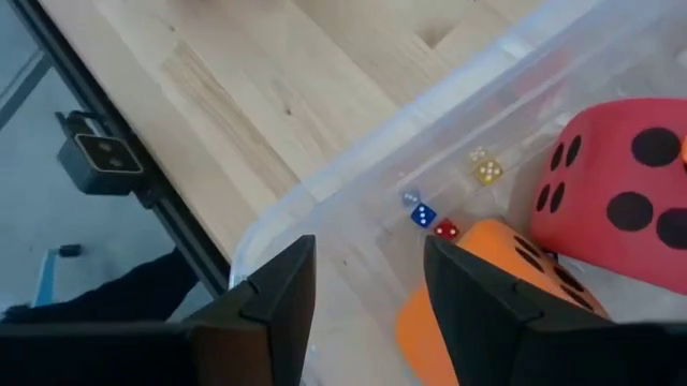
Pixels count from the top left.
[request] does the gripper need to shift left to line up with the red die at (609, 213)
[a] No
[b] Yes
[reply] a
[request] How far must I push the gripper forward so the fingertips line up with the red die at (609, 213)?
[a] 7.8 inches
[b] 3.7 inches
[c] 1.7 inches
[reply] c
